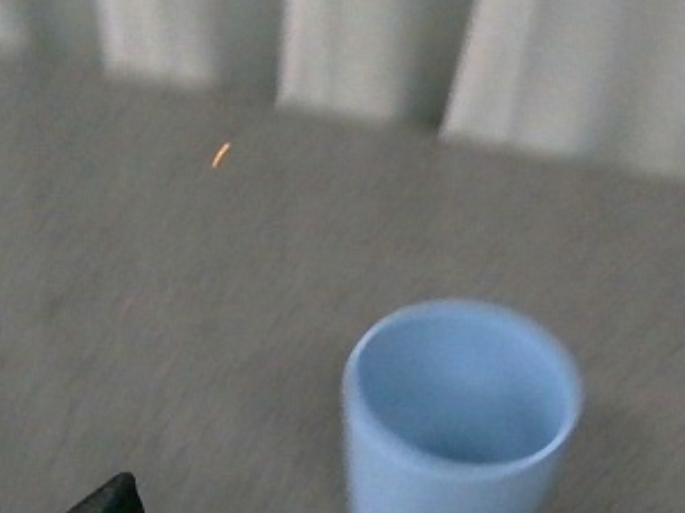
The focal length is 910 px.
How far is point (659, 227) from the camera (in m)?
0.584
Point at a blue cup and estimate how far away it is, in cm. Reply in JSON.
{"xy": [462, 394], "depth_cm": 35.5}
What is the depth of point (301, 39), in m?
0.613
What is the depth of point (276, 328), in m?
0.469
